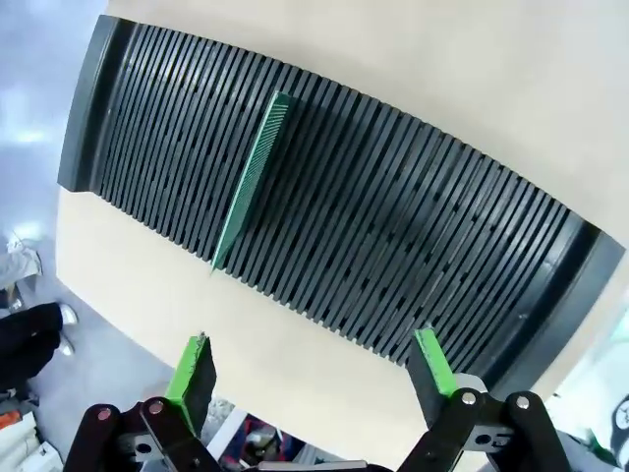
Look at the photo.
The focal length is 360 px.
Now determine: the rack at (392, 225) or the spot at pixel (369, 418), which is farther from the camera? Reply in plain English.
Of the rack at (392, 225) and the spot at pixel (369, 418), the camera is farther from the spot at pixel (369, 418).
Which is closest to the camera between the spot at pixel (477, 152) and the spot at pixel (332, 353)? Reply in plain English.
Comparing how far the spot at pixel (477, 152) and the spot at pixel (332, 353) are from the camera, the nearer is the spot at pixel (477, 152).
How far into the scene is the spot at pixel (242, 77), counting from the camera? A rough figure will do. Reply in plain English.
The estimated depth of the spot at pixel (242, 77) from the camera is 25cm.
Give the depth of the spot at pixel (468, 329) relative to the camera. A rough figure will do. Reply in plain English.
The spot at pixel (468, 329) lies at roughly 26cm from the camera.
Please compute the straight-line distance between the spot at pixel (369, 418) and the rack at (392, 225). A rough figure will do. Reply in plain English.
The actual distance between the spot at pixel (369, 418) and the rack at (392, 225) is close to 19cm.
Could you estimate how far the spot at pixel (390, 147) is from the camera? A rough figure will do. Reply in plain English.
The camera is separated from the spot at pixel (390, 147) by 24cm.
How distant is the spot at pixel (477, 152) from the spot at pixel (553, 147)? A rough figure will do. Reply in plain English.
A string stretched from the spot at pixel (553, 147) to the spot at pixel (477, 152) would measure 7cm.
